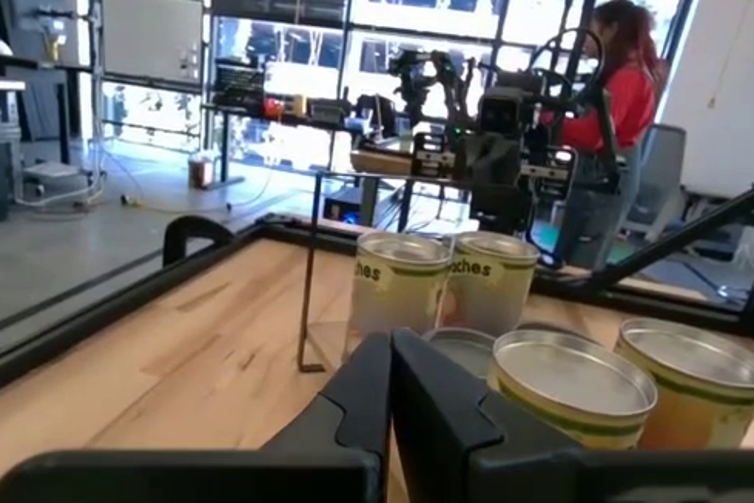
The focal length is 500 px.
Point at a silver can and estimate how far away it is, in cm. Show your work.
Position in the image: (403, 259)
Opposite edges: (353, 293), (438, 303)
Size in pixels = sqrt((438 - 353)^2 + (303 - 293)^2) = 86 px
Physical size ≈ 6.1 cm
Distance = focal length * physical size / size in pixels = 500 * 6.1 / 86 = 35.5 cm
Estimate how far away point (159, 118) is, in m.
4.828
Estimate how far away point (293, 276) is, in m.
0.668
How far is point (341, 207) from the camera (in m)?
2.876
